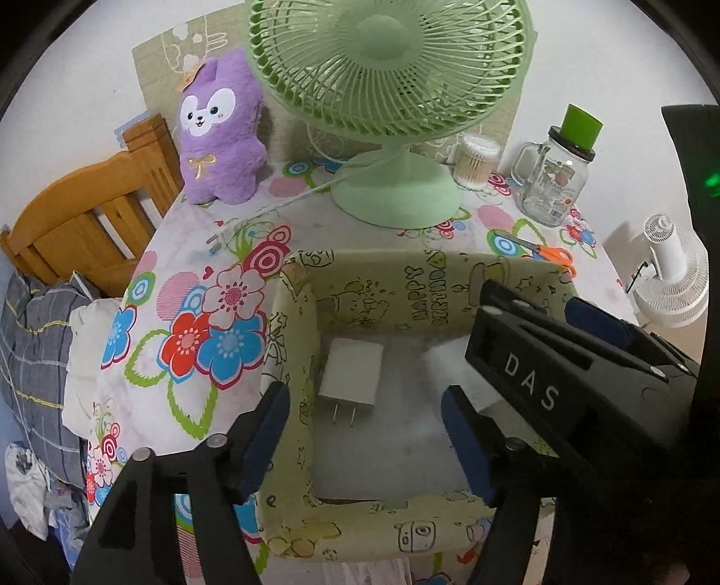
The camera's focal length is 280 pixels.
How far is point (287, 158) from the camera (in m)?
0.39
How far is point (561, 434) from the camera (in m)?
0.05
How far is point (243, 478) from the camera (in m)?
0.06
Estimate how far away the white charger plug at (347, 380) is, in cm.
19.2
